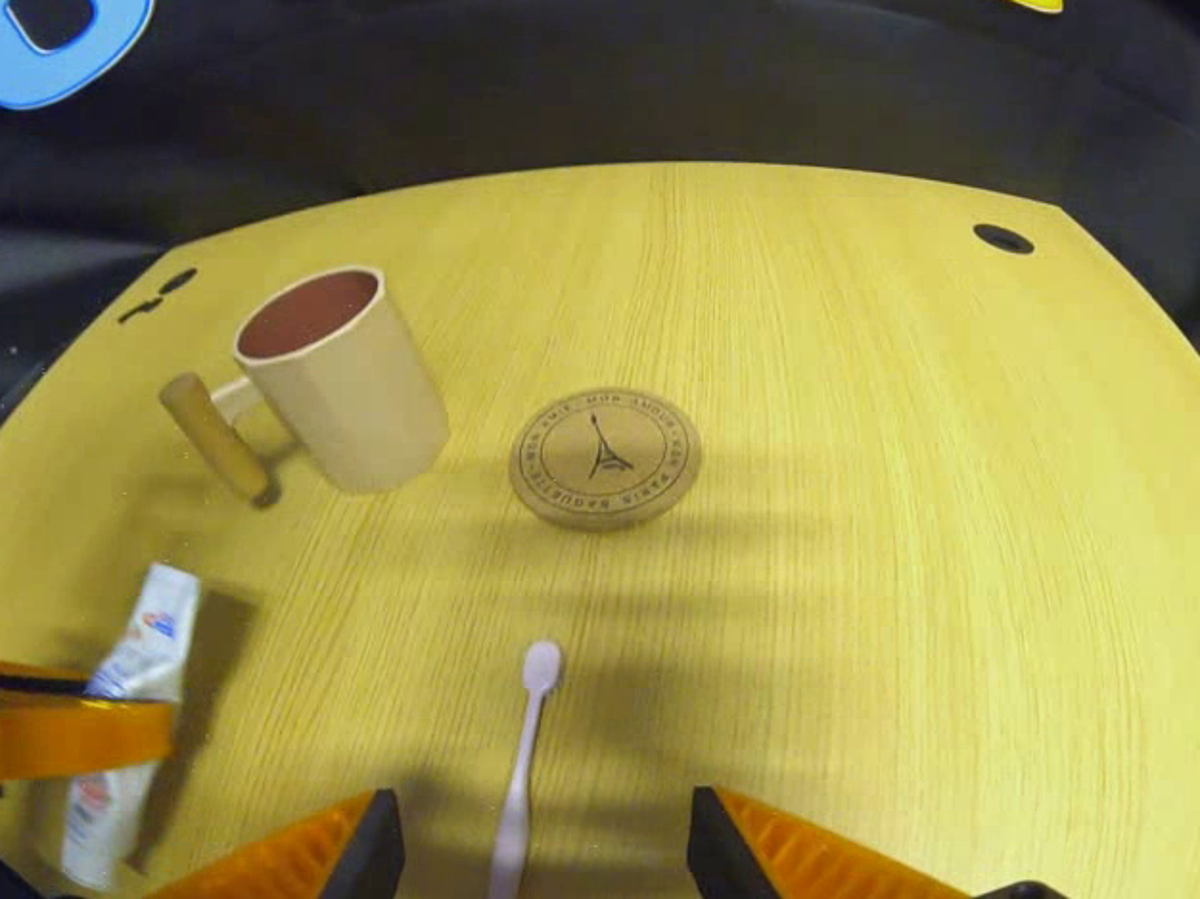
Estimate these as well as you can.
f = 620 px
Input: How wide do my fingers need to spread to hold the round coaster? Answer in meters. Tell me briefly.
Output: Around 0.089 m across.
